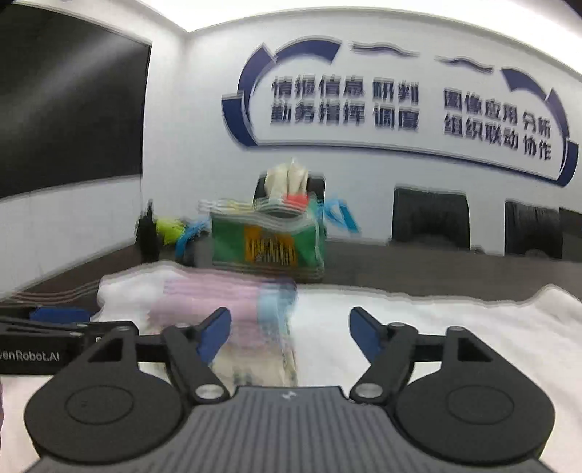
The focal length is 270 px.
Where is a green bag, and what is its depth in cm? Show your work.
Location: (269, 237)
Endpoints: (265, 199), (267, 273)
Size in pixels = sqrt((267 - 265)**2 + (273 - 199)**2) = 74 px
Physical size ~ 17.0 cm
Depth = focal length * physical size / size in pixels = 270 * 17.0 / 74 = 62.0 cm
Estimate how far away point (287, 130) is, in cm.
238.5
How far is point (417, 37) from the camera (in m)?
1.82
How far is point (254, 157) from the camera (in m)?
2.52
